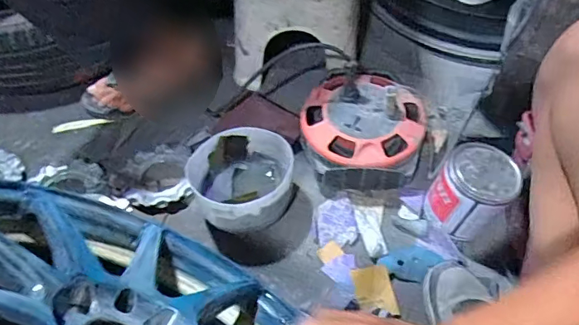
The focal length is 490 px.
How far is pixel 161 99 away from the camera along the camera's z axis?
913 millimetres

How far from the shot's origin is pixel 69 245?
453 mm

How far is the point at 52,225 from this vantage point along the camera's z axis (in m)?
0.47

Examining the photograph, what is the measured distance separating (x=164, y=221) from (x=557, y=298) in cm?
58.0

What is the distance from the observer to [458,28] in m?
0.95

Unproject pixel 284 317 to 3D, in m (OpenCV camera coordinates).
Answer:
(-0.006, 0.178, 0.560)

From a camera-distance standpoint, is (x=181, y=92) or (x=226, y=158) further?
(x=181, y=92)

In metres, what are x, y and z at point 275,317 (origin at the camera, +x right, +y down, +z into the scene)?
(-0.016, 0.180, 0.563)

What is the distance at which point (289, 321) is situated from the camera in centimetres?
55.5

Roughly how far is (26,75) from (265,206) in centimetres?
52.5

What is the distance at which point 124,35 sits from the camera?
869 mm

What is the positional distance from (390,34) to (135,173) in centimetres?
58.3

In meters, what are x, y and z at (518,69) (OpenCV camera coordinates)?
(0.328, -0.133, 0.694)

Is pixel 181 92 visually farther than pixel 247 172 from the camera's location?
Yes

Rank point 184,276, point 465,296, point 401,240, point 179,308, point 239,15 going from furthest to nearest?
1. point 239,15
2. point 401,240
3. point 465,296
4. point 184,276
5. point 179,308

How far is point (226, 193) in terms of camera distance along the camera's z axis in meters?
0.76

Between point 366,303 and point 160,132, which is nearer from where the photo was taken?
point 366,303

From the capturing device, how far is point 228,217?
2.282 feet

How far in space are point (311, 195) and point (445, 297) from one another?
26.2cm

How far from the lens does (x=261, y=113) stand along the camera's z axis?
2.759ft

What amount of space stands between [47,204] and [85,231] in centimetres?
7.8

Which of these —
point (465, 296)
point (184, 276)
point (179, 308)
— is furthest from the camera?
point (465, 296)

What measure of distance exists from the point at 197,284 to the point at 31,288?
9.23 inches
